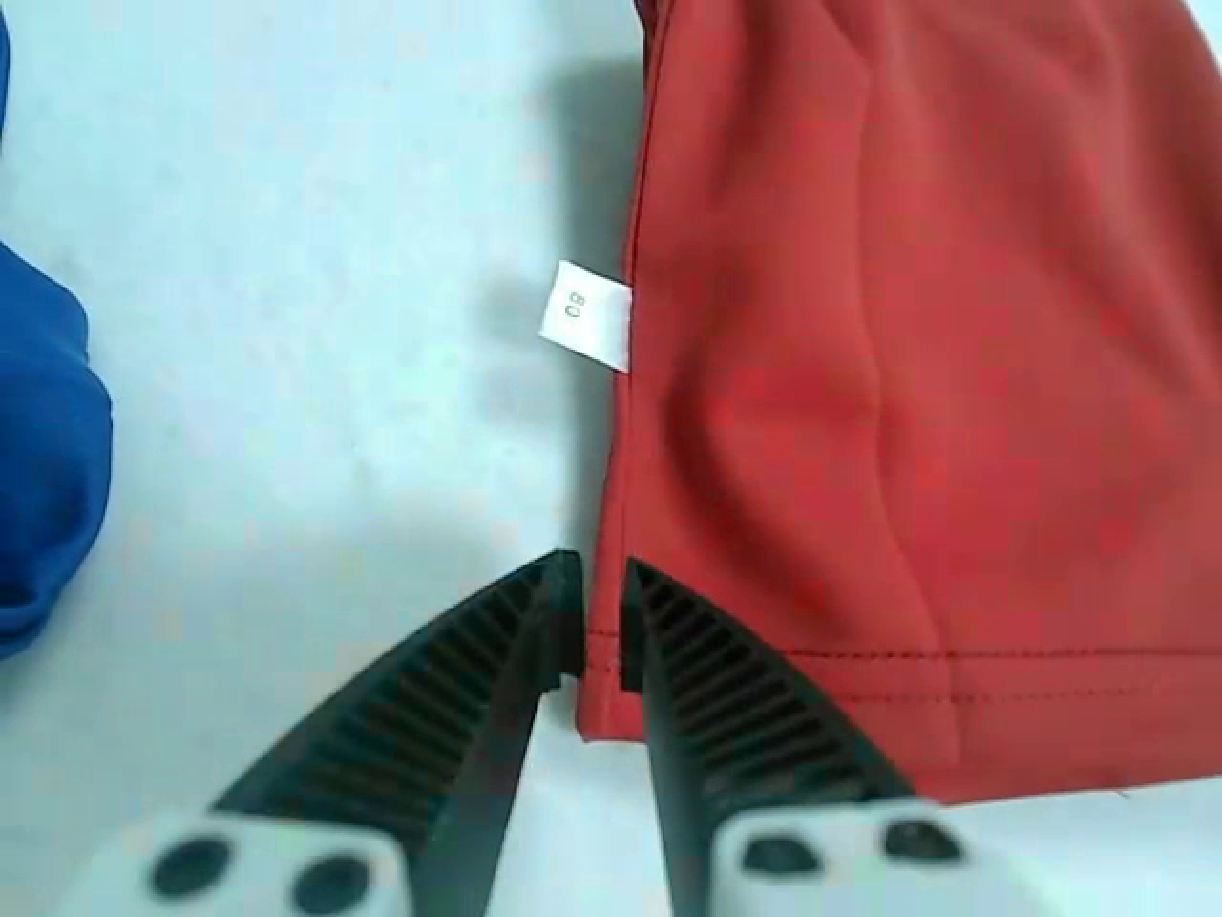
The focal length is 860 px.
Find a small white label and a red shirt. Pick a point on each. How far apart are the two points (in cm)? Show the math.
Small white label: at (585, 316), depth ≈ 14.9 cm
Red shirt: at (919, 381), depth ≈ 16.1 cm
Difference across the image ≈ 6.3 cm
Depth difference = 16.1 - 14.9 = 1.2 cm
Straight-line distance = √(difference across the image² + depth difference²) = √(6.3² + 1.2²) = 6.4 cm
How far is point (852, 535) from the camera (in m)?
0.14
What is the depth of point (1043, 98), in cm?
17.3
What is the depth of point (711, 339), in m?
0.15
